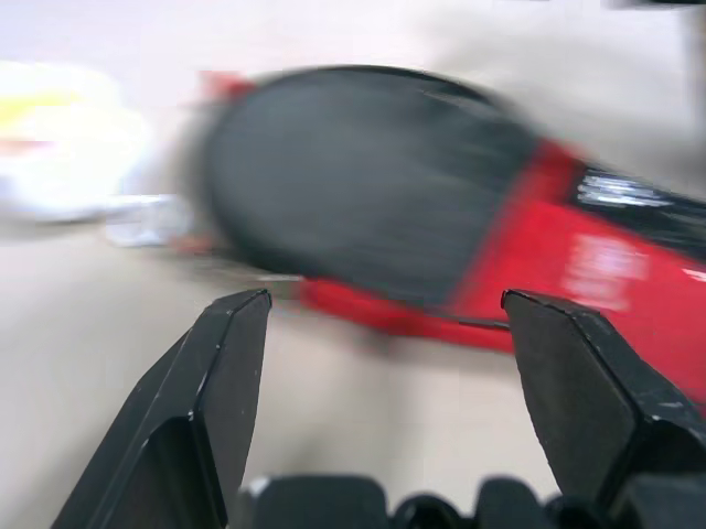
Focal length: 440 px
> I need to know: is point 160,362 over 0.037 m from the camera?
yes
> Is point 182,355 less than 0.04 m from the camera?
no
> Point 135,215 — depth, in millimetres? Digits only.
184
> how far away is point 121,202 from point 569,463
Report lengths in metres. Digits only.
0.182
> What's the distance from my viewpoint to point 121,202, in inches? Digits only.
7.1
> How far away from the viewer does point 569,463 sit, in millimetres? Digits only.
74
